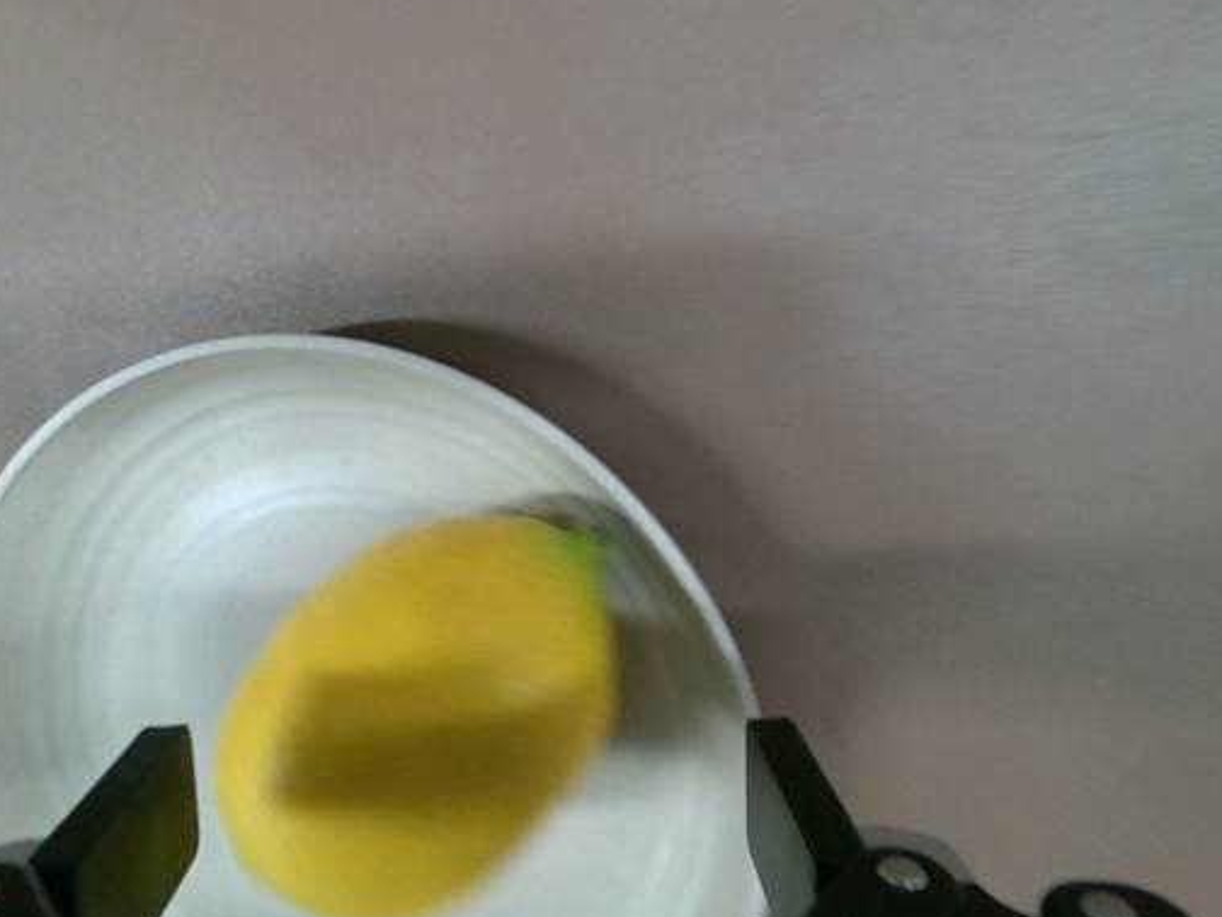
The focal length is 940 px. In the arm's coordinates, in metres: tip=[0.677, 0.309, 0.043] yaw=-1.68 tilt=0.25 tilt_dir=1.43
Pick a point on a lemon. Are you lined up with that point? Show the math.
Lemon: at (420, 738)
Going straight down, the gripper lands at: (472, 733)
Gap right in the picture ~ -0.005 m
Gap up in the picture ~ 0.005 m
Picture right, in the arm's axes = (cos(yaw), sin(yaw)) = (cos(-1.68), sin(-1.68)) = (-0.109, -0.994)
Picture up, in the arm's axes = (-sin(yaw), cos(yaw)) = (0.994, -0.109)
Move = gap right * picture right + gap up * picture up = -0.005 * (-0.109, -0.994) + 0.005 * (0.994, -0.109) = (0.006, 0.004) m
New position = tip + move = (0.677, 0.309) + (0.006, 0.004) = (0.683, 0.313) m
Distance to move = sqrt(0.006**2 + 0.004**2) = 0.007 m
Lined up (within 0.02 m)? 0.007 < 0.02, so yes
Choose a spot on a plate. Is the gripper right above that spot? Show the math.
Plate: at (115, 561)
Going straight down, the gripper lands at: (472, 733)
Gap right in the picture ~ -0.094 m
Gap up in the picture ~ 0.017 m
Picture right, in the arm's axes = (cos(yaw), sin(yaw)) = (cos(-1.68), sin(-1.68)) = (-0.109, -0.994)
Picture up, in the arm's axes = (-sin(yaw), cos(yaw)) = (0.994, -0.109)
Move = gap right * picture right + gap up * picture up = -0.094 * (-0.109, -0.994) + 0.017 * (0.994, -0.109) = (0.027, 0.092) m
New position = tip + move = (0.677, 0.309) + (0.027, 0.092) = (0.704, 0.401) m
Distance to move = sqrt(0.027**2 + 0.092**2) = 0.096 m
Lined up (within 0.02 m)? 0.096 >= 0.02, so no
